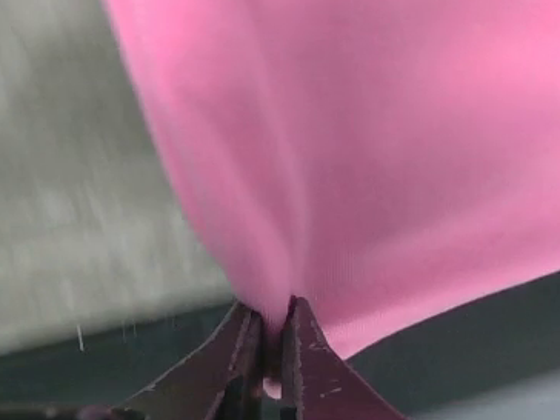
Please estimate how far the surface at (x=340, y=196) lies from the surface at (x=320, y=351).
8.8 cm
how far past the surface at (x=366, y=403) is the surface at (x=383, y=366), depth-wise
19.8 cm
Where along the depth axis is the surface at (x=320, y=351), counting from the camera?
10.3 cm
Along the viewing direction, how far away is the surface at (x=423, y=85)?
17.5 cm
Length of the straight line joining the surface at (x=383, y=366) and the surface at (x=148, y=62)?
18.2 cm
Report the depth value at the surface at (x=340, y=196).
18.5 cm
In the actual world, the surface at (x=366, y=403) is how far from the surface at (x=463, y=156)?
12.3 cm
